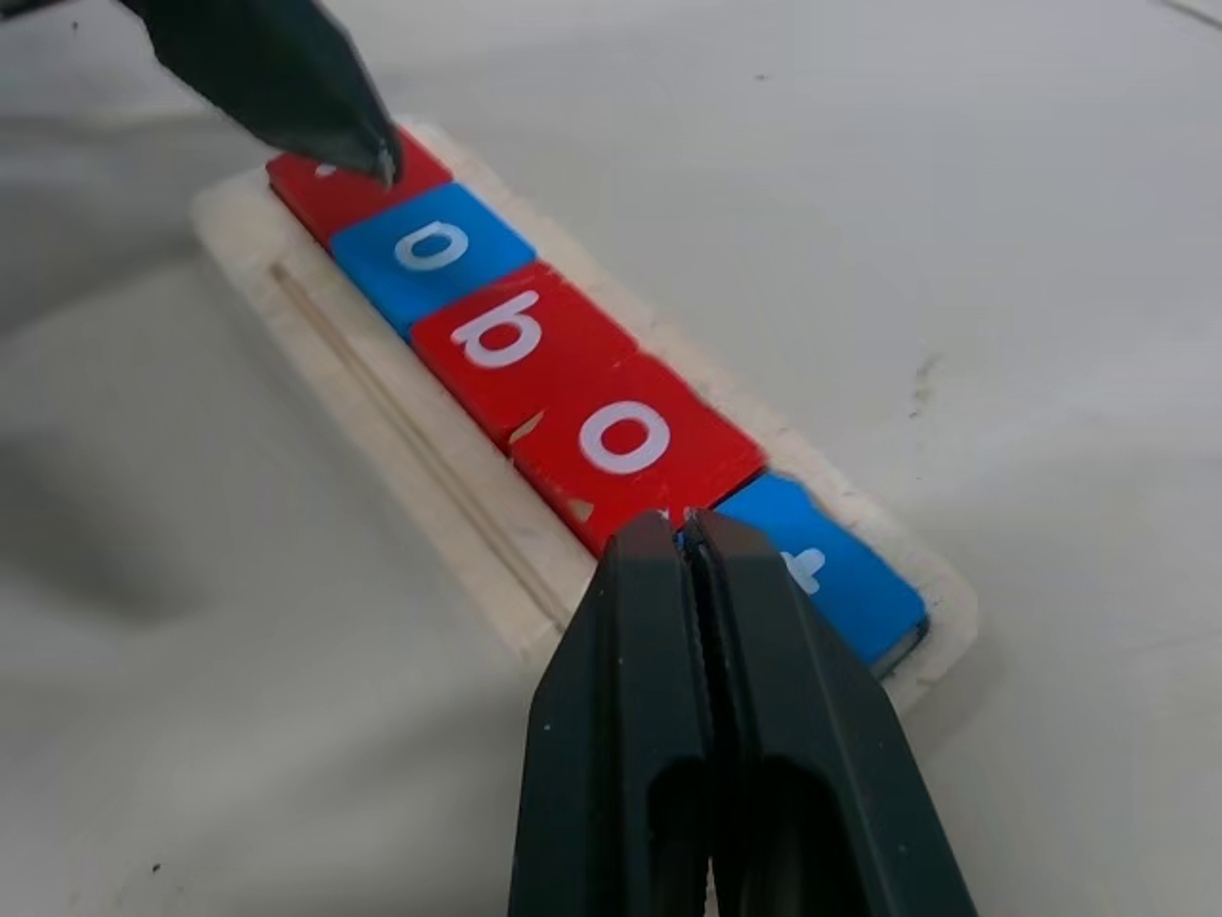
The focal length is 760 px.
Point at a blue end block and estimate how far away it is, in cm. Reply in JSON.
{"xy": [440, 247], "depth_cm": 14.8}
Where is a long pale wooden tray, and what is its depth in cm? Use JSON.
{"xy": [510, 553], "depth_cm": 11.7}
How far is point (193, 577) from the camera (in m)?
0.123
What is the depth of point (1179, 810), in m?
0.100
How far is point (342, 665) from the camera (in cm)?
11.5
